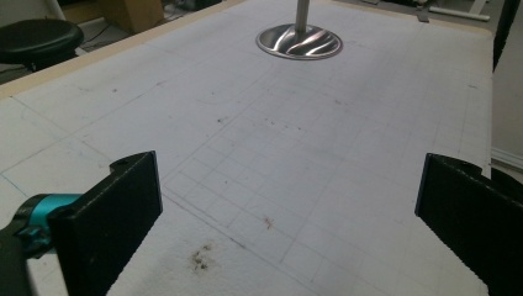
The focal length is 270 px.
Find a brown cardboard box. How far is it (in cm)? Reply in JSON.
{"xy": [135, 15], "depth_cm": 194.7}
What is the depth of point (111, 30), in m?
2.083
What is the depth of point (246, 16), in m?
0.557
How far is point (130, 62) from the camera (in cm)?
40.2
